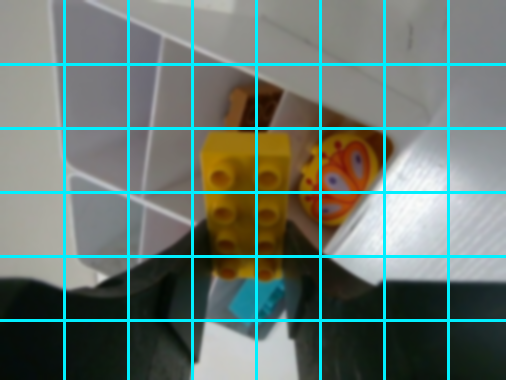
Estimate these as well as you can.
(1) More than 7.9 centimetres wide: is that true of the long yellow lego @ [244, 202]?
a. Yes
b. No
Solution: b
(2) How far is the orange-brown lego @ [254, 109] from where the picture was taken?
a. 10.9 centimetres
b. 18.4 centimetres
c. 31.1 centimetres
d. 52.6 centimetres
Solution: b
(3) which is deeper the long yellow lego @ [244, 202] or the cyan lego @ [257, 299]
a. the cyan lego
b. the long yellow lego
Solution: a
